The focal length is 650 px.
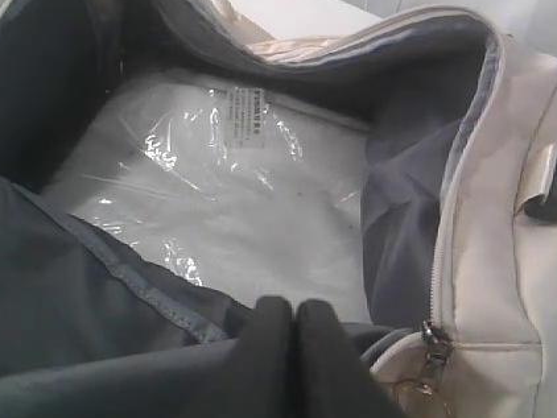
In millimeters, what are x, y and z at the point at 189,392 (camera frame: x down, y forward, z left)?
(84, 306, 41)

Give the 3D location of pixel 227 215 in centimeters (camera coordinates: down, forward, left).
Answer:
(0.5, 45.6, 3.6)

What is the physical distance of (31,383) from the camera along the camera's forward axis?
32.0cm

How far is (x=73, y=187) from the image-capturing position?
464 mm

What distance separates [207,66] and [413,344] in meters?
0.302

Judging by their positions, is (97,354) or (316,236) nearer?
(97,354)

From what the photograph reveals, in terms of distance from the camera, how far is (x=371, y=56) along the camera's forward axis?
1.379ft

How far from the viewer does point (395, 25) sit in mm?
403

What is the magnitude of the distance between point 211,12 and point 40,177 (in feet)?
0.564

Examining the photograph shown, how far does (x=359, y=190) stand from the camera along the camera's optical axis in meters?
0.471

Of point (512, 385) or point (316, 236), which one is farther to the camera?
point (316, 236)

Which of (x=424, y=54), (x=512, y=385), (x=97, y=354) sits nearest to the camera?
(x=512, y=385)

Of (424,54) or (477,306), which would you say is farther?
(424,54)

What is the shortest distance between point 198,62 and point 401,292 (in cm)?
26.4

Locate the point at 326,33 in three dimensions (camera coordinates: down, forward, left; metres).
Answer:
(-0.205, 0.747, -0.056)

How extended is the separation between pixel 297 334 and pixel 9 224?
306 mm

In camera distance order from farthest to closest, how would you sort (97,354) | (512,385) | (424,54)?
1. (424,54)
2. (97,354)
3. (512,385)

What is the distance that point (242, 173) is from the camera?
0.478m

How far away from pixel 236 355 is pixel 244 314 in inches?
10.90

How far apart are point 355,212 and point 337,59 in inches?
4.26

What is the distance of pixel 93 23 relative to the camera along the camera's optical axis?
50.6 cm

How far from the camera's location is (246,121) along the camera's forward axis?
1.625ft

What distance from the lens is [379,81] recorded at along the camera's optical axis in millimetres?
453
